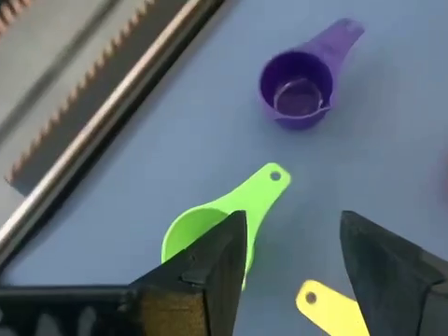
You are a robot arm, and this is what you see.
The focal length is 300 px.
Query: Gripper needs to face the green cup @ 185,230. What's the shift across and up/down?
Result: Left by 9.0 cm / down by 9.9 cm.
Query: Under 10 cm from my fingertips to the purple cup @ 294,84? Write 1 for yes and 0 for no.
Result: 0
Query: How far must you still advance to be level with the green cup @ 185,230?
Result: 16.1 cm.
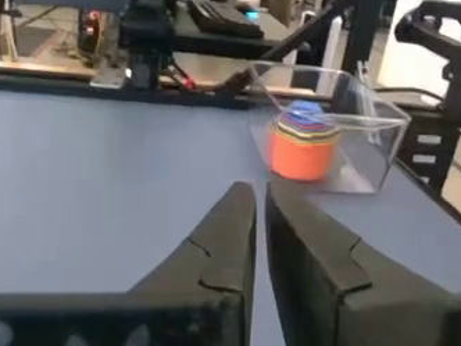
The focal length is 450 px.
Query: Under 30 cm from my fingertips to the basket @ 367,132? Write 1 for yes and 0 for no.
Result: 0
